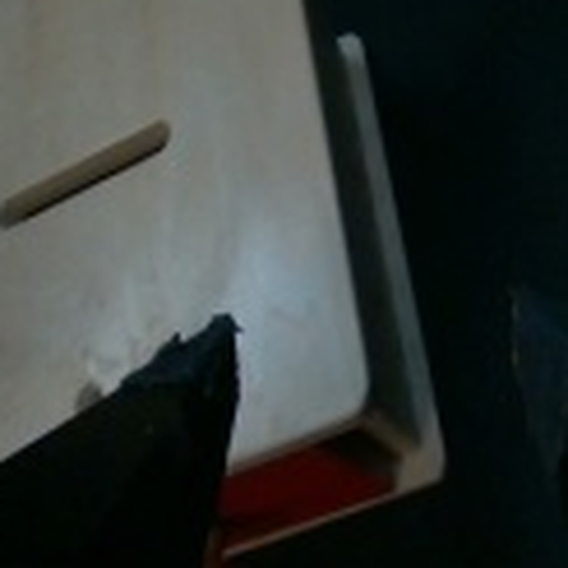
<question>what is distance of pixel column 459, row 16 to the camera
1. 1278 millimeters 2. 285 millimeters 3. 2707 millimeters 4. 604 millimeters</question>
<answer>2.</answer>
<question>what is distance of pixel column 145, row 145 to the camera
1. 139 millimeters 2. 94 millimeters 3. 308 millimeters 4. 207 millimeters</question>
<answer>4.</answer>
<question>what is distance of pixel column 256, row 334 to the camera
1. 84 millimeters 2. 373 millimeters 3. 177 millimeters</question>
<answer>3.</answer>
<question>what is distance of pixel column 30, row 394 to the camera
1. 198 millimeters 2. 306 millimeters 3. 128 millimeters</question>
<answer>1.</answer>
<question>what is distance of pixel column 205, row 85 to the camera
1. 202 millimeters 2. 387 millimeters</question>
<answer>1.</answer>
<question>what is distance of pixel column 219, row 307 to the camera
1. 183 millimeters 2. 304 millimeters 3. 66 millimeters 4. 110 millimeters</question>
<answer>1.</answer>
